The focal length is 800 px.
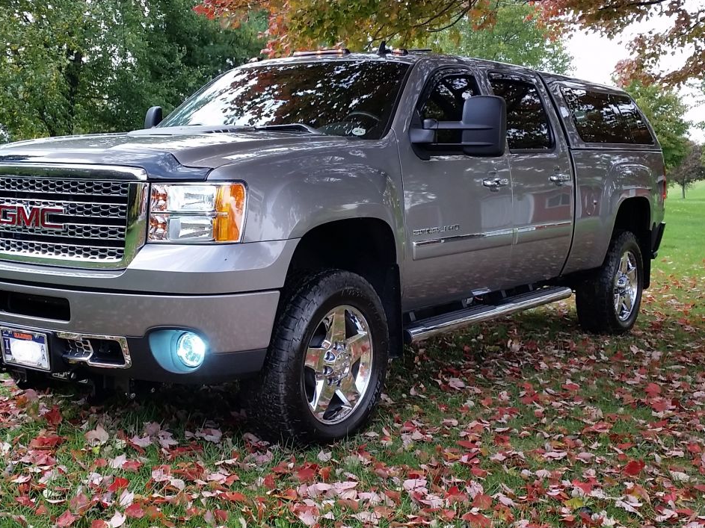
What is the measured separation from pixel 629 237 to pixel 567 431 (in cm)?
306

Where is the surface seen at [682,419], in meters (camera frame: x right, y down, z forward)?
(2.03, 0.96, 4.97)

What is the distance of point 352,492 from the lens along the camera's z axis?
3507 millimetres

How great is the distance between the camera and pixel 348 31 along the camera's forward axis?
6728mm

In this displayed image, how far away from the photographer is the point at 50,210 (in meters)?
3.60

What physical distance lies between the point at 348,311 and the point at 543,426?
1.48 metres

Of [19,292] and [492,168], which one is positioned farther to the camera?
[492,168]

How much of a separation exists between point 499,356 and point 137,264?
3.71 meters

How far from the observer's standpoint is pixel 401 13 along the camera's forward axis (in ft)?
22.2

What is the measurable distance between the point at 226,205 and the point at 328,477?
1.32 metres

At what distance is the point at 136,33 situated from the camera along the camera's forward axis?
986 inches

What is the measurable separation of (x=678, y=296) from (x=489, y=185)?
6.44 meters

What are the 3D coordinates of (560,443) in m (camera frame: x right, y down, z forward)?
(1.13, 0.98, 4.39)

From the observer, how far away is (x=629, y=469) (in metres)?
4.00

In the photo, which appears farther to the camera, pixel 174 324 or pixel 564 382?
pixel 564 382

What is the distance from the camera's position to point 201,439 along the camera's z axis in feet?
13.2

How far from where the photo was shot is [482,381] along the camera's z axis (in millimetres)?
5586

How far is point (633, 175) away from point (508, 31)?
31.3m

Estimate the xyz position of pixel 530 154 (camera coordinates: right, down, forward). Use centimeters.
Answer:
(123, -76, 561)

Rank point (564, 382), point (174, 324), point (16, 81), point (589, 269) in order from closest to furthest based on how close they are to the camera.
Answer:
point (174, 324) → point (564, 382) → point (589, 269) → point (16, 81)

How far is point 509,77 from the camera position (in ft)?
19.0

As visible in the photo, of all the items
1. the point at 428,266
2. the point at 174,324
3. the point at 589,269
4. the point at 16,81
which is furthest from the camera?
the point at 16,81

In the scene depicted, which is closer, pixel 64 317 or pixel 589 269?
pixel 64 317
